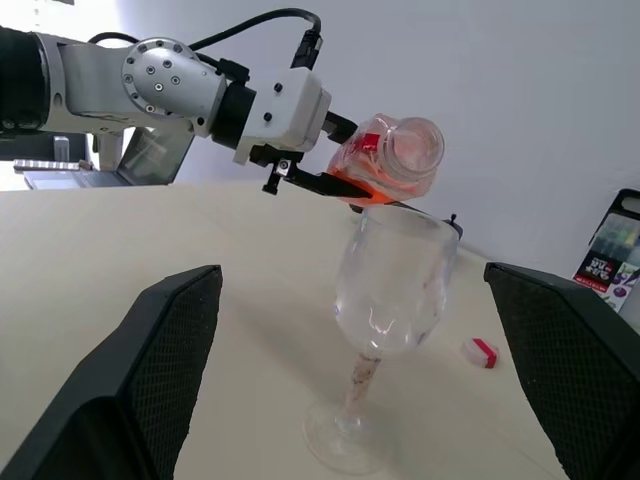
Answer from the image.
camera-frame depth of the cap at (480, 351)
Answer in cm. The depth is 40.5 centimeters.
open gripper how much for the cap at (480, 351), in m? About 0.038 meters, judging by the image.
